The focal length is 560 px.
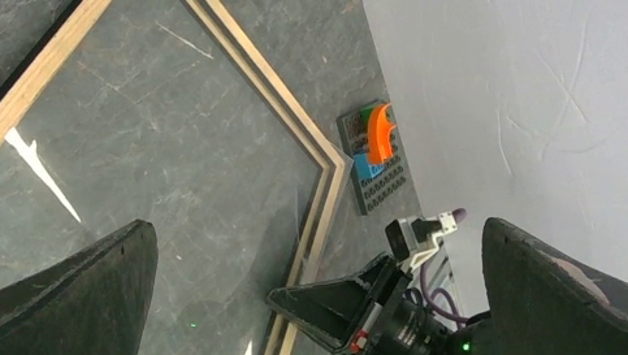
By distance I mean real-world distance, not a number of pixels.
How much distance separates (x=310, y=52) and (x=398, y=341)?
0.344 m

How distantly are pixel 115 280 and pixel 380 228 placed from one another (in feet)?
2.148

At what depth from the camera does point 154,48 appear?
0.466 metres

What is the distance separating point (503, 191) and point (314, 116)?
0.350m

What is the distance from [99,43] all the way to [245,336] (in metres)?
0.281

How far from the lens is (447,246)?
92.8 centimetres

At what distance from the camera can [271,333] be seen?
0.544m

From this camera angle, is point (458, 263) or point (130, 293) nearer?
point (130, 293)

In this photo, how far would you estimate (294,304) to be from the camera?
0.517 m

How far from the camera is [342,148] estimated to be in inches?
27.60

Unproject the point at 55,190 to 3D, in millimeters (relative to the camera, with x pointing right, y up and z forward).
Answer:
(-175, -9, 382)

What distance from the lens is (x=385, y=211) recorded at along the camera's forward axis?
0.775m

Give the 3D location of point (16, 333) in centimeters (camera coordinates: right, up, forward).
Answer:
(-4.3, -2.2, 8.2)

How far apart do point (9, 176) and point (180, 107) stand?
15.9 centimetres

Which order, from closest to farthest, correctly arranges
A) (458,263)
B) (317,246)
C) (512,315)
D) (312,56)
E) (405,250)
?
(512,315)
(405,250)
(317,246)
(312,56)
(458,263)

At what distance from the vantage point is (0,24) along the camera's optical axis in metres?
0.361

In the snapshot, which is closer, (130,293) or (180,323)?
(130,293)

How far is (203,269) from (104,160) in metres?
0.129

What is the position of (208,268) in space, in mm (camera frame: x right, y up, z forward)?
(-91, -78, 489)

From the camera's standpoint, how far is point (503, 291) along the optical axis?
0.128 meters

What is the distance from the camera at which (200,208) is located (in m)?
0.491

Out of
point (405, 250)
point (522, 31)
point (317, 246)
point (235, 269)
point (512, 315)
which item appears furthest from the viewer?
point (522, 31)

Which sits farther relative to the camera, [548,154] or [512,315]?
[548,154]
